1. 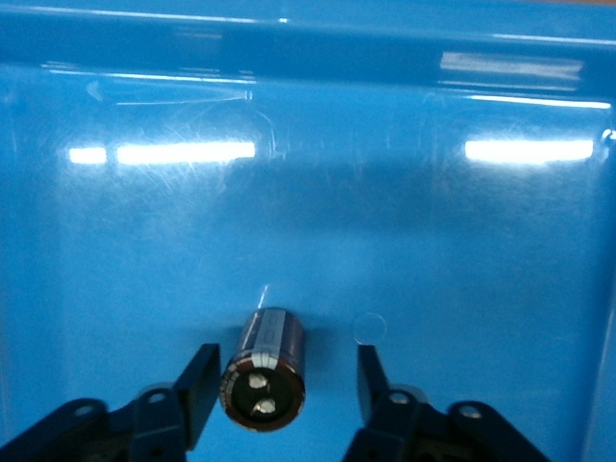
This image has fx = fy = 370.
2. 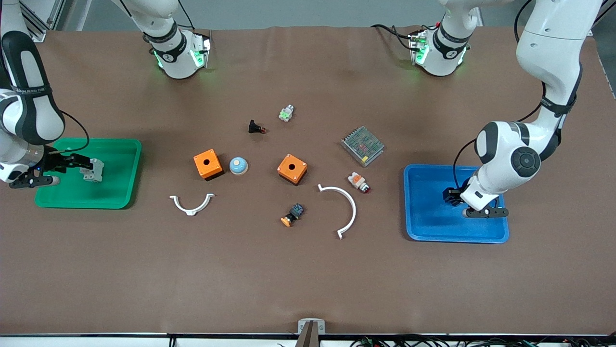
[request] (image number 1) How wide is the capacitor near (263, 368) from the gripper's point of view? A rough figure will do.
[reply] Approx. 1 in.
